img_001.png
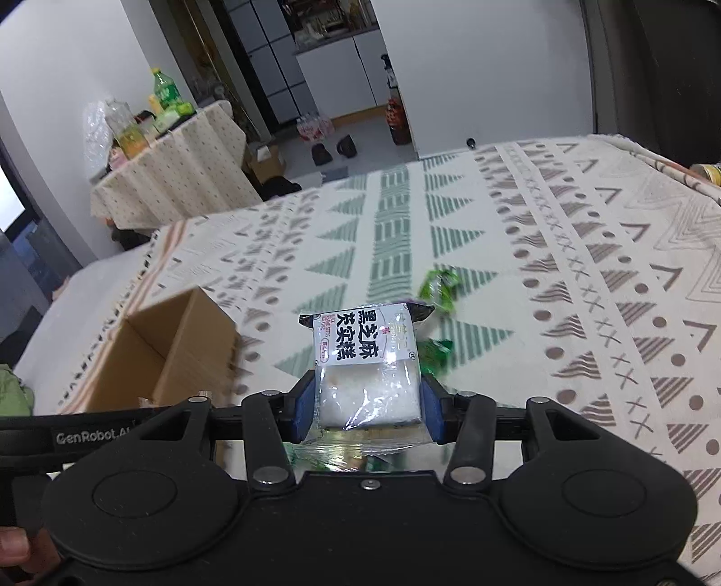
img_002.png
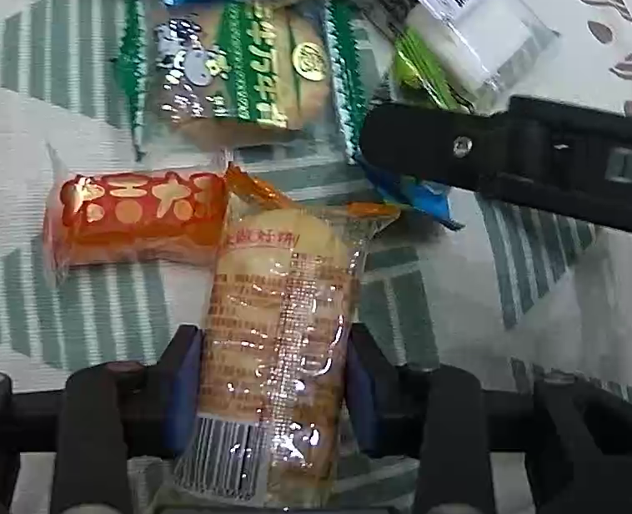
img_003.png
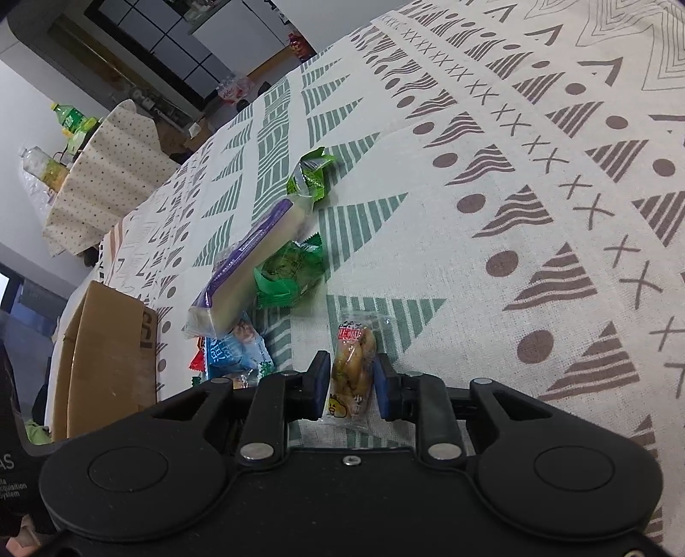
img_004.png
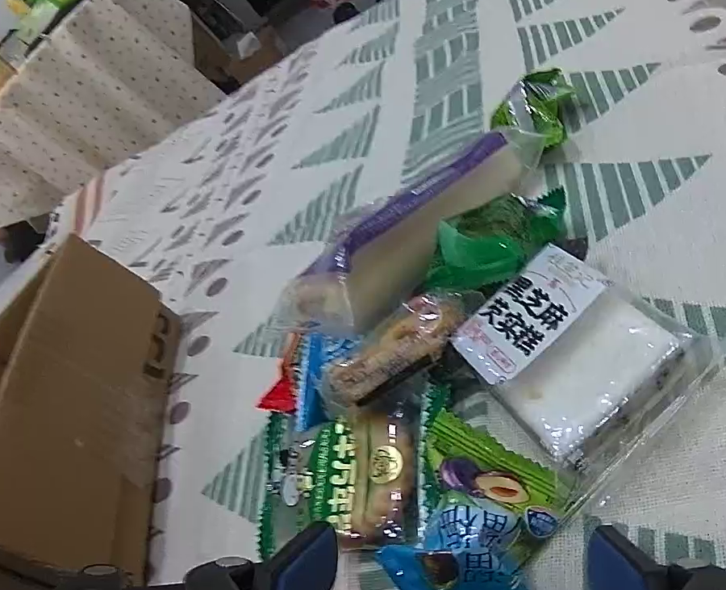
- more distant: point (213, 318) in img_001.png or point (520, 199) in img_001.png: Point (520, 199) in img_001.png
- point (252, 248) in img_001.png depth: 604 mm
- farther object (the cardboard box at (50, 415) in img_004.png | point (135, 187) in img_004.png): Point (135, 187) in img_004.png
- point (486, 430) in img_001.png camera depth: 73 mm
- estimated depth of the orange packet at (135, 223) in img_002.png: 164 mm
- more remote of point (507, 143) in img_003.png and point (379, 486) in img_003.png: Point (507, 143) in img_003.png
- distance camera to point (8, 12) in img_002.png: 179 mm
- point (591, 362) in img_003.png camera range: 100 mm
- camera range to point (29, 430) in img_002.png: 92 mm
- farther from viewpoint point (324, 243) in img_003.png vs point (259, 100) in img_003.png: Point (259, 100) in img_003.png
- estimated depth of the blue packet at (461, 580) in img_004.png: 147 mm
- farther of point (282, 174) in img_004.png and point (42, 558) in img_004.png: Point (282, 174) in img_004.png
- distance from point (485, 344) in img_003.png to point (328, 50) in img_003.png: 514 mm
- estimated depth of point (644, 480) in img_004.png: 148 mm
